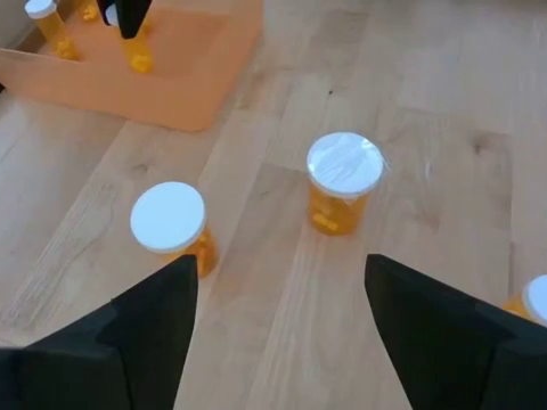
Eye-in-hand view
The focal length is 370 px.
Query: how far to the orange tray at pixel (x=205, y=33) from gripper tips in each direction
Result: 6.0 cm to the left / 9.8 cm up / 34.1 cm forward
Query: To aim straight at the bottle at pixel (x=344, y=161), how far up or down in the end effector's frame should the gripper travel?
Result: 0.7 cm up
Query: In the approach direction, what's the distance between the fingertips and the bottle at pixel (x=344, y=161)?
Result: Around 12.1 cm
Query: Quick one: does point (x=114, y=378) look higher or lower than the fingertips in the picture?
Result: Lower
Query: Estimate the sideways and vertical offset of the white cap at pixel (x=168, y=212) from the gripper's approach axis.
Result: 5.9 cm to the left / 2.0 cm down
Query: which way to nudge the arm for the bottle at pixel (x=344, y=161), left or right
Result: Right
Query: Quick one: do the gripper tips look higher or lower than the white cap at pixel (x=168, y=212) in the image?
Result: Lower
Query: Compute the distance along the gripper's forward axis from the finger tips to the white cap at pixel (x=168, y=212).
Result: Around 10.5 cm
